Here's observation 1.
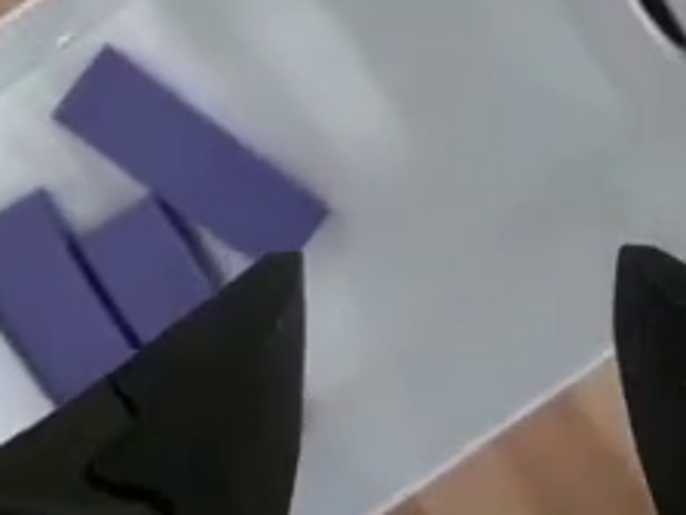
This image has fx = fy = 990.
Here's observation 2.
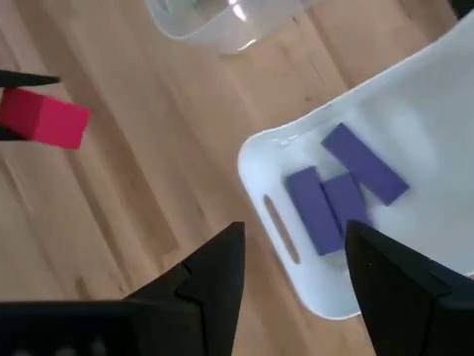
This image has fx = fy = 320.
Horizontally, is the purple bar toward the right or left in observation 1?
left
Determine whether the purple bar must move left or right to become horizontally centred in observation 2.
left
